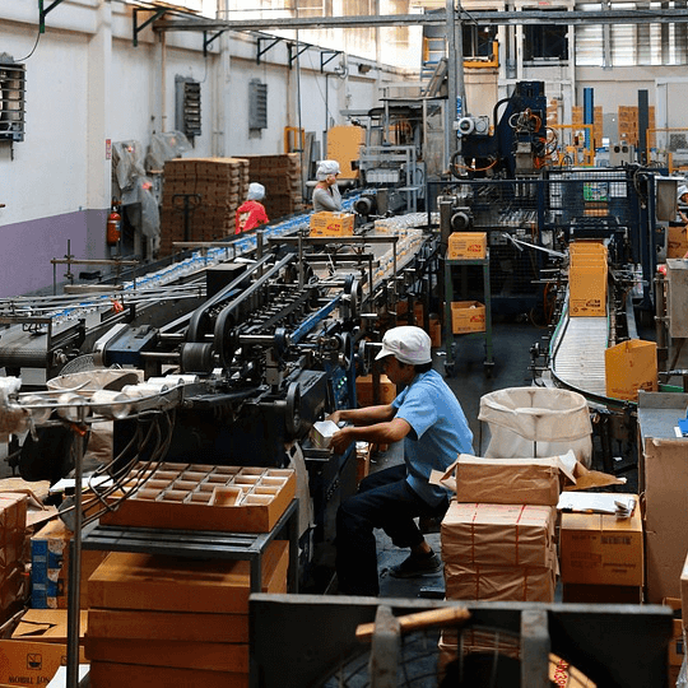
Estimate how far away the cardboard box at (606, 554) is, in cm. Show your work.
Edge pixels: (559, 549), (644, 549)
Physical size ≈ 31.6 cm
Size in the image = 644 - 559 = 85 px
Focal length ≈ 1370 px
Depth = focal length · physical size / size in the image = 1370 · 31.6 / 85 = 509.3 cm
